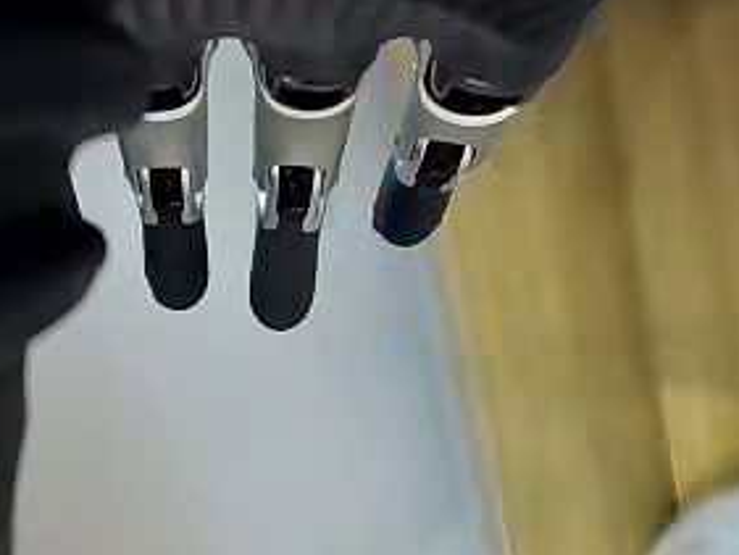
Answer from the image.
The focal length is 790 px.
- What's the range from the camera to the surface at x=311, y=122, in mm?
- roughly 133 millimeters
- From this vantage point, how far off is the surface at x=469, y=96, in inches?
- roughly 5.0 inches
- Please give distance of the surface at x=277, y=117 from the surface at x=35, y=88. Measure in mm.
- roughly 83 millimeters
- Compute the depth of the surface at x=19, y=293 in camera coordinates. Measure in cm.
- roughly 5.2 centimeters
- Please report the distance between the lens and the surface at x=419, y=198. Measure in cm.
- roughly 16.2 centimeters
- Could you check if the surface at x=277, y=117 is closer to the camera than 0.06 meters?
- no
